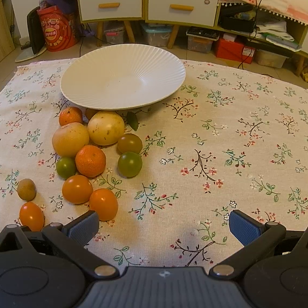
(1) how far away is the white ribbed plate near <101, 90> from the camera in this shot
Round it.
Solution: The camera is 0.33m from the white ribbed plate near <101, 90>.
(2) how far away is the small brown fruit near <26, 189> from the camera in this shot
Round it.
Solution: The camera is 0.21m from the small brown fruit near <26, 189>.
(3) how far away is the red bag near <57, 30> from the camera in this shot
Round it.
Solution: The camera is 1.01m from the red bag near <57, 30>.
(4) how far away is the spot at pixel <145, 163> from the camera in this shot
Round it.
Solution: The camera is 0.25m from the spot at pixel <145, 163>.
(5) how far away is the table stand white drawer cabinets near <146, 3> from the camera in this shot
Round it.
Solution: The camera is 0.84m from the table stand white drawer cabinets near <146, 3>.
(6) how far away is the spot at pixel <201, 98> from the camera in this shot
Round it.
Solution: The camera is 0.32m from the spot at pixel <201, 98>.
(7) If I drew a straight line from the table stand white drawer cabinets near <146, 3> to the small brown fruit near <26, 189>, how long would it be? Round it.
Solution: It comes to 1.05m.
